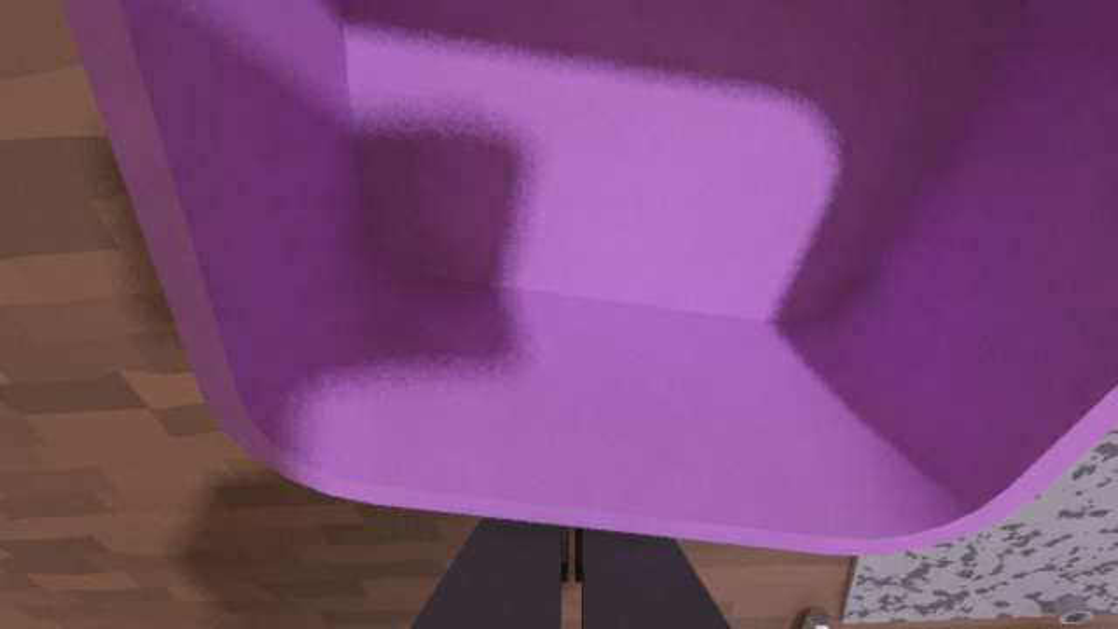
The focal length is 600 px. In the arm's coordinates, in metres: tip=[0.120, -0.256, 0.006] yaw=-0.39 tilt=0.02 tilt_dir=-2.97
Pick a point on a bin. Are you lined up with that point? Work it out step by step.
Bin: pixel (636, 250)
Spot straight below the gripper: (575, 333)
Gap right in the picture: about 0.011 m
Gap up in the picture: about 0.027 m
Picture right, in the arm's axes = (cos(yaw), sin(yaw)) = (cos(-0.39), sin(-0.39)) = (0.925, -0.380)
Picture up, in the arm's axes = (-sin(yaw), cos(yaw)) = (0.380, 0.925)
Move = gap right * picture right + gap up * picture up = 0.011 * (0.925, -0.380) + 0.027 * (0.380, 0.925) = (0.020, 0.021) m
Goal = tip + move = (0.120, -0.256) + (0.020, 0.021) = (0.140, -0.235) m
Distance to move = sqrt(0.020^2 + 0.021^2) = 0.029 m
Lined up (within 0.02 m)? 0.029 >= 0.02, so no
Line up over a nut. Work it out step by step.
Nut: pixel (1071, 610)
Spot straight below the gripper: (575, 333)
Gap right in the picture: about 0.167 m
Gap up in the picture: about -0.114 m
Picture right, in the arm's axes = (cos(yaw), sin(yaw)) = (cos(-0.39), sin(-0.39)) = (0.925, -0.380)
Picture up, in the arm's axes = (-sin(yaw), cos(yaw)) = (0.380, 0.925)
Move = gap right * picture right + gap up * picture up = 0.167 * (0.925, -0.380) + (-0.114) * (0.380, 0.925) = (0.111, -0.169) m
Goal = tip + move = (0.120, -0.256) + (0.111, -0.169) = (0.231, -0.425) m
Distance to move = sqrt(0.111^2 + (-0.169)^2) = 0.202 m
Already lined up (within 0.02 m)? 0.202 >= 0.02, so no
